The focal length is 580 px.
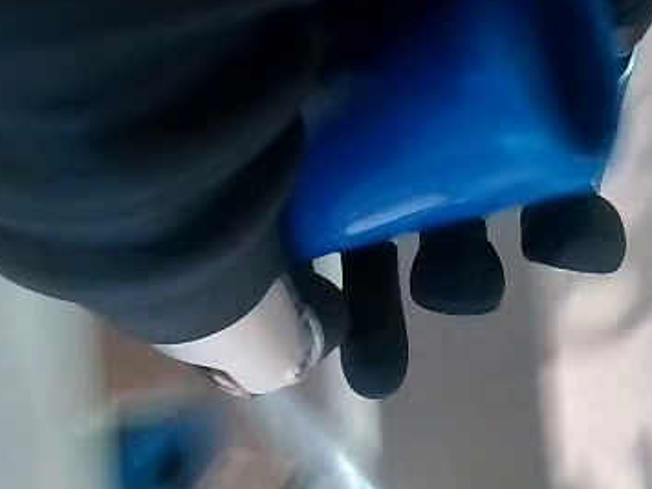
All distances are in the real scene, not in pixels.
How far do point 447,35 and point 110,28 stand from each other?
4.7 centimetres

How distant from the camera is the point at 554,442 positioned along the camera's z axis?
0.483 m

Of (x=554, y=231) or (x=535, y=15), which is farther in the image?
(x=554, y=231)

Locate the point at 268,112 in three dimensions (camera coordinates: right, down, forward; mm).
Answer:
(-6, -13, 64)

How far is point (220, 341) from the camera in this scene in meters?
0.099

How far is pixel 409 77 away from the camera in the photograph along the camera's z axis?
0.279 feet

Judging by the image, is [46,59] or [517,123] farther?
[517,123]

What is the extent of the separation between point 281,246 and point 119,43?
0.052m

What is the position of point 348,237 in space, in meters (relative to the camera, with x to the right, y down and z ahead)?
(0.004, -0.001, 0.106)

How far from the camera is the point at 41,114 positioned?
0.169ft

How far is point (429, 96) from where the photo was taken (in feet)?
0.273

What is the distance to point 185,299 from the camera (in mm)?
78

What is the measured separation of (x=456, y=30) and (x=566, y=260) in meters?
0.070

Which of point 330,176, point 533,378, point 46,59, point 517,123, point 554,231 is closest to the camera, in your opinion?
point 46,59

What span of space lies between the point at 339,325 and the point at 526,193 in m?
0.056

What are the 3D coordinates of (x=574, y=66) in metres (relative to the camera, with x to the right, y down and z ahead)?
(0.035, -0.024, 0.082)

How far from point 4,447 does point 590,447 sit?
0.447 meters

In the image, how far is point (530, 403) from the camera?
49.7cm

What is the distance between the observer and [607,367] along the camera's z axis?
0.456m

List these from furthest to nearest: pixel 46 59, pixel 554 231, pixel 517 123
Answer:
pixel 554 231, pixel 517 123, pixel 46 59

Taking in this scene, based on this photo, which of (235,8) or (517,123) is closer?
(235,8)

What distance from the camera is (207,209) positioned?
0.217 feet
